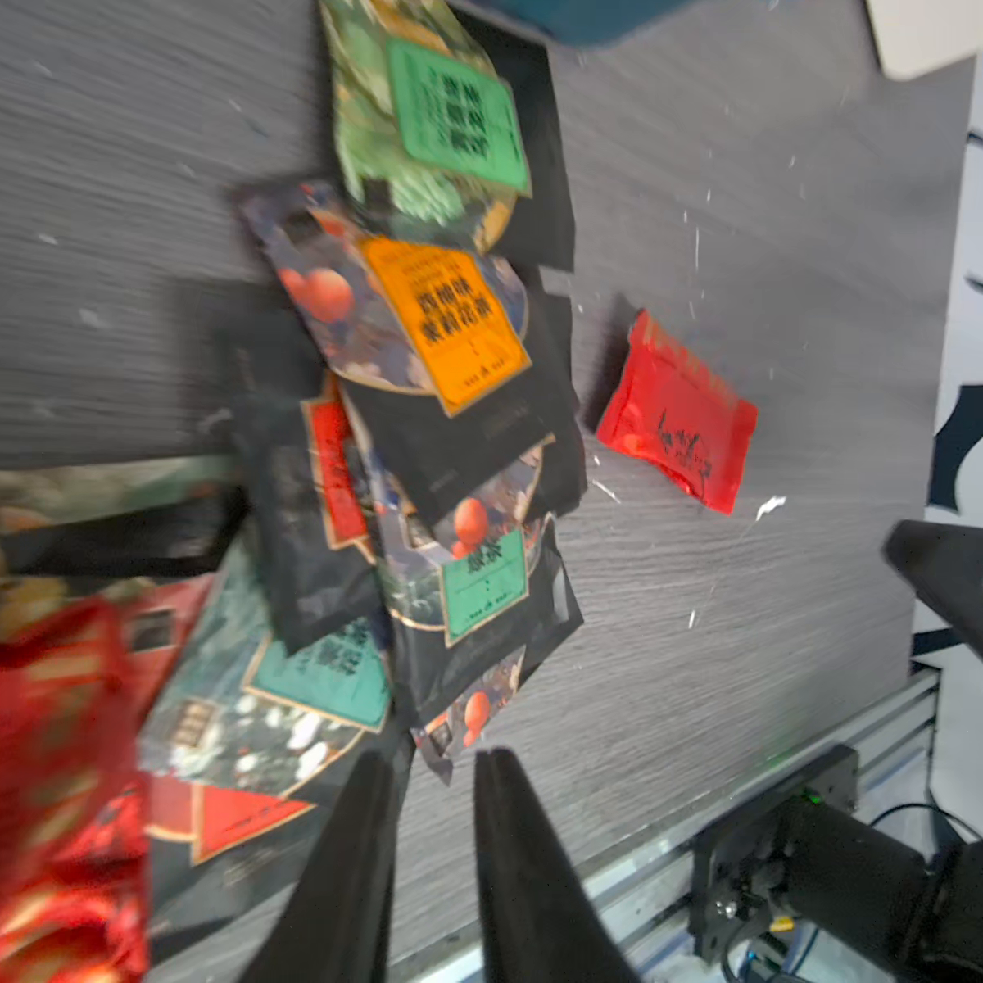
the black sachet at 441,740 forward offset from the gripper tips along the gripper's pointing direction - 5.9 centimeters
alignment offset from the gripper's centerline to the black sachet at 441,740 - right: 0.7 centimeters and down: 6.2 centimeters
